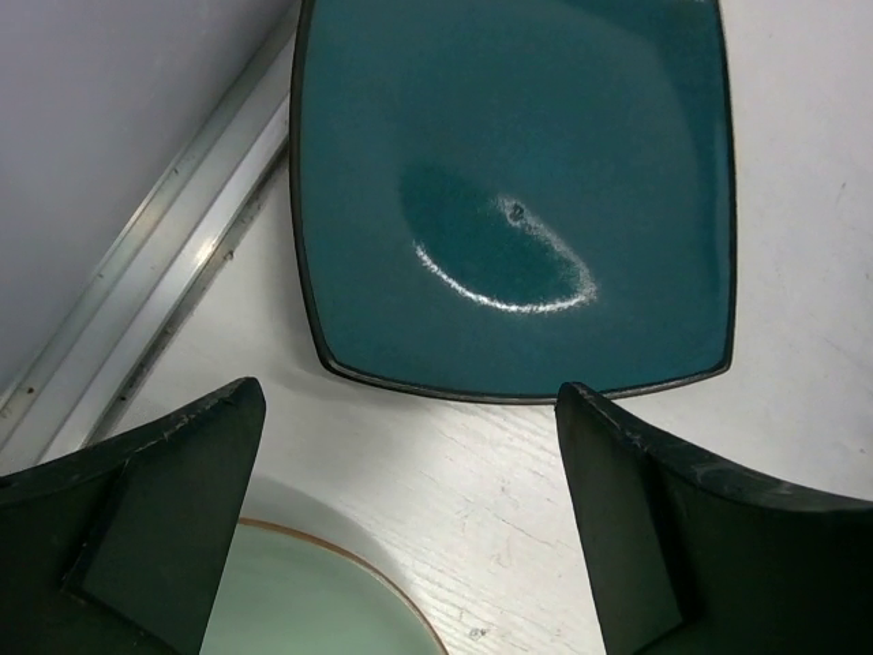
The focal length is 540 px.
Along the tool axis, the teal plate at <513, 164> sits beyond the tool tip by 10.1 cm.
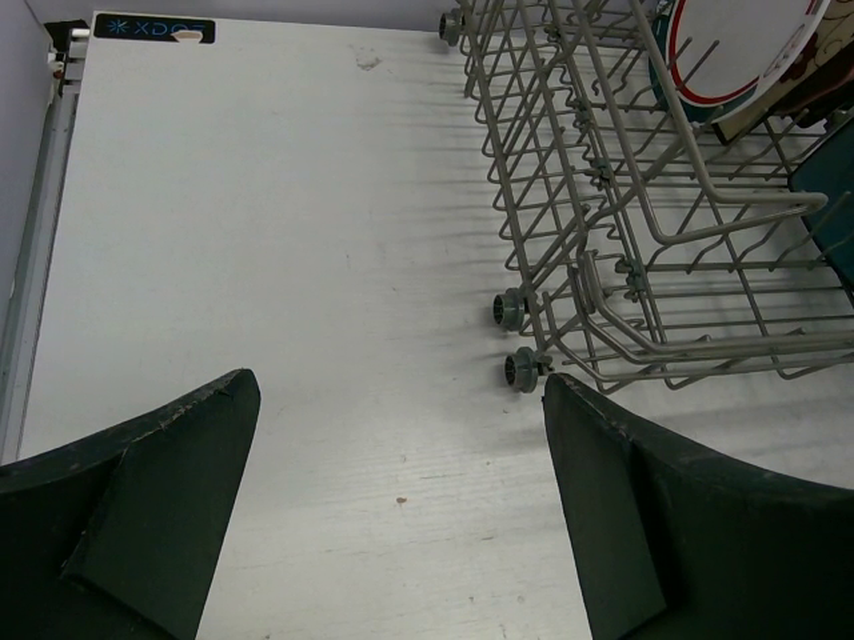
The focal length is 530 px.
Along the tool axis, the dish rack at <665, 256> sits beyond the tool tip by 28.1 cm.
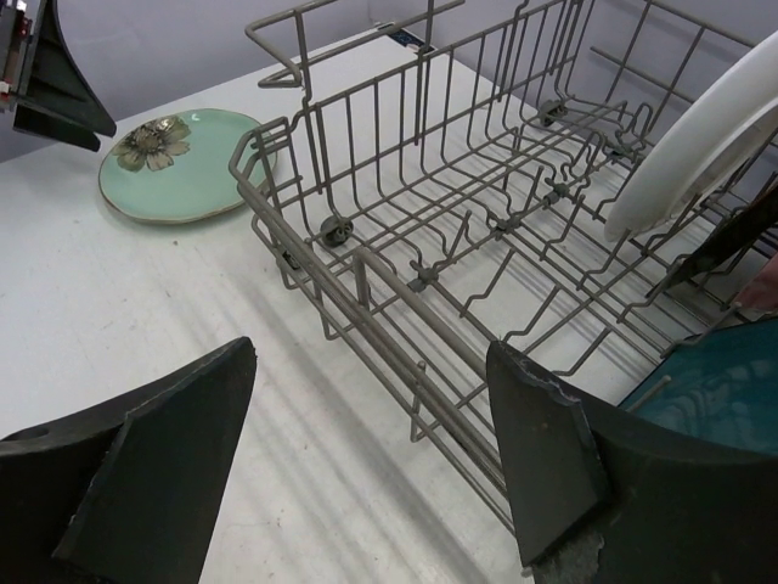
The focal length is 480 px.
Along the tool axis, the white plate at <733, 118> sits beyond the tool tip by 21.1 cm.
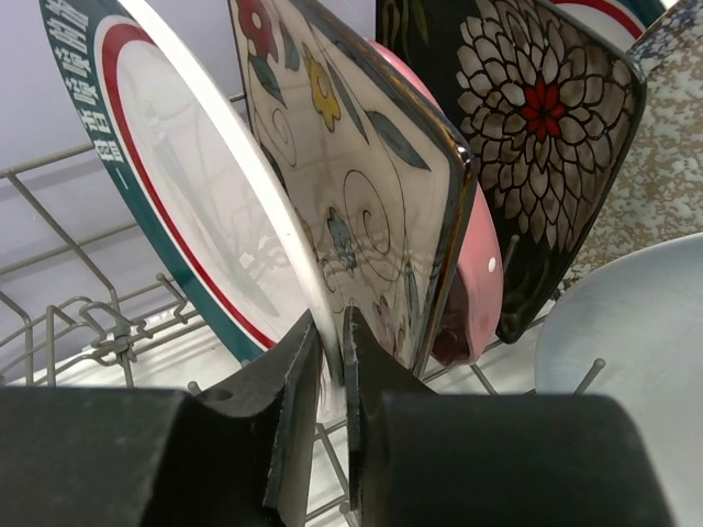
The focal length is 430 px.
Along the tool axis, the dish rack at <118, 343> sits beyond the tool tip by 7.3 cm.
